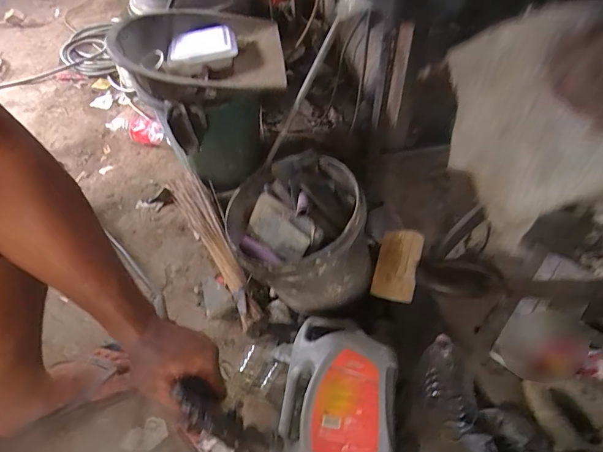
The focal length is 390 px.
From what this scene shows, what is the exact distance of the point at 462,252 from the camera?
0.80m

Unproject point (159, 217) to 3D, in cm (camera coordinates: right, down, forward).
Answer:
(-40.0, -2.3, 109.0)

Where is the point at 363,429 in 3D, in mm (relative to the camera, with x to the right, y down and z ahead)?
(96, 317, 605)

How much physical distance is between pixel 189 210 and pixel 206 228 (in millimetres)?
97

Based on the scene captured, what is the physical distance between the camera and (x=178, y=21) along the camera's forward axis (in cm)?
104.5

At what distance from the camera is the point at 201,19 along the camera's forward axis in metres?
1.11

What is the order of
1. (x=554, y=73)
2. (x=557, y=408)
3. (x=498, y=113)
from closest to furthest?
(x=554, y=73)
(x=498, y=113)
(x=557, y=408)

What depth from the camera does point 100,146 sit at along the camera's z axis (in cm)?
133.7

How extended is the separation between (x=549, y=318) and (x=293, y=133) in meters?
0.92

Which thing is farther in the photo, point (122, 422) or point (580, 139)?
point (122, 422)

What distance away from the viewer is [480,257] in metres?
0.80

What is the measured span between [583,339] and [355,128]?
75.5cm

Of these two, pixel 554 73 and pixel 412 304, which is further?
pixel 412 304

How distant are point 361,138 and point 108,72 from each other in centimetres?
108.9

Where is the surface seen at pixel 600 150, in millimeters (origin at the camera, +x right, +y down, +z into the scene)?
(251, -63, 326)

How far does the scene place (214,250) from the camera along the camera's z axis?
0.96 metres

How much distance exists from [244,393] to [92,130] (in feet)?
3.61

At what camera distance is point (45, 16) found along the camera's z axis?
193.9 centimetres

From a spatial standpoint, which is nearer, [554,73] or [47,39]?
[554,73]

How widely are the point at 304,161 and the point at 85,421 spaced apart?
24.20 inches

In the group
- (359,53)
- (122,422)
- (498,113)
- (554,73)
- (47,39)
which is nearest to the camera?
(554,73)

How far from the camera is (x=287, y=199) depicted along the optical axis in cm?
73.8

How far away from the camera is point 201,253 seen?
100.0 cm
